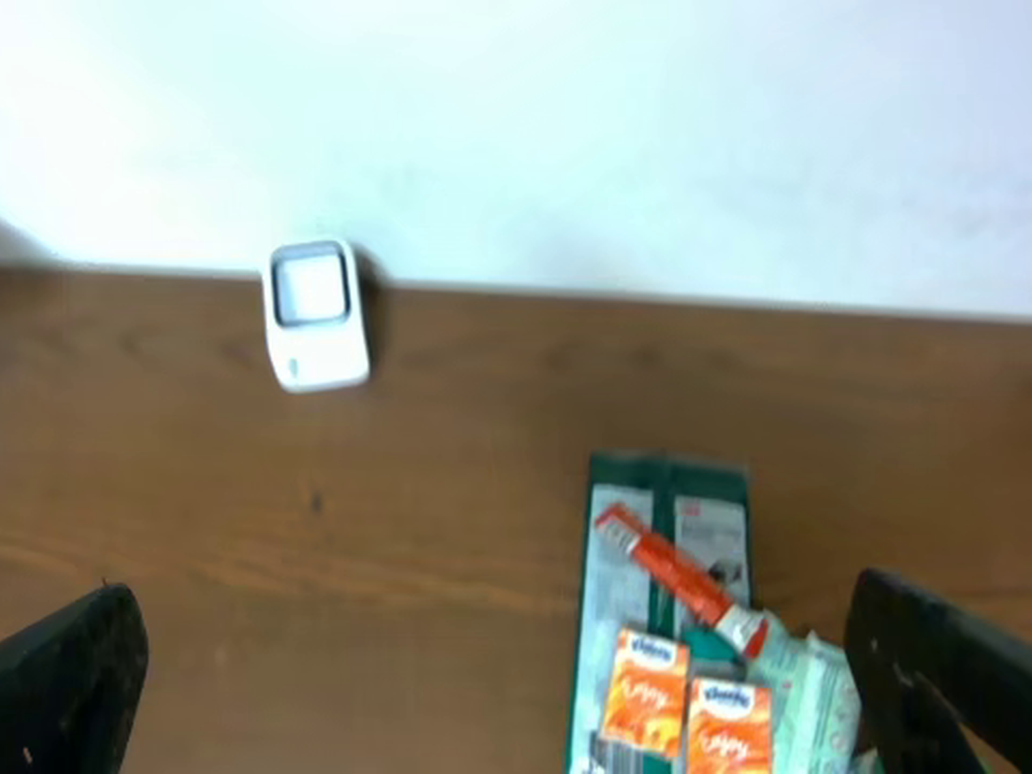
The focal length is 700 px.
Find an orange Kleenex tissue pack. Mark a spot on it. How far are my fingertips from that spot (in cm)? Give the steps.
Where the fingertips would meet: at (480, 640), depth ≈ 9.5 cm
Orange Kleenex tissue pack: at (643, 712), depth ≈ 46.8 cm
Forward = object depth − fingertip depth = 46.8 − 9.5 = 37.3 cm
Right of the fingertips ≈ 11.0 cm
Down from the fingertips ≈ 18.7 cm
Straight-line distance = √(forward² + right² + down²) = √(37.3² + 11.0² + 18.7²) = 43.2 cm
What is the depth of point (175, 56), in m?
0.576
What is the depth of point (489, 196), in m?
0.662
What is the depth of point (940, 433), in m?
0.646
